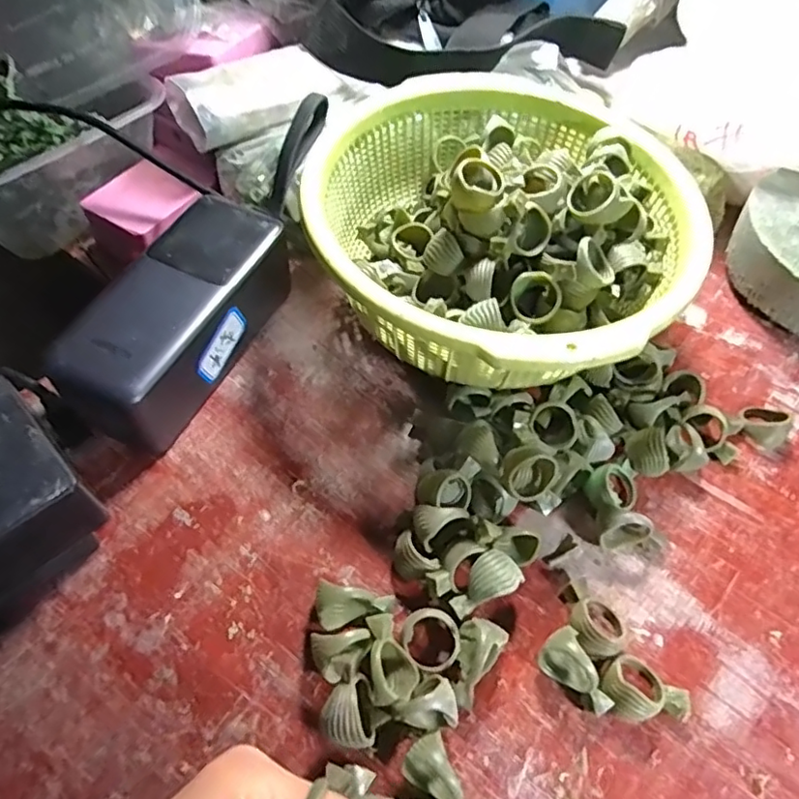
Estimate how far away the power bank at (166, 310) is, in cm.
30.5
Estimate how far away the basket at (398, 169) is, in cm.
32.2
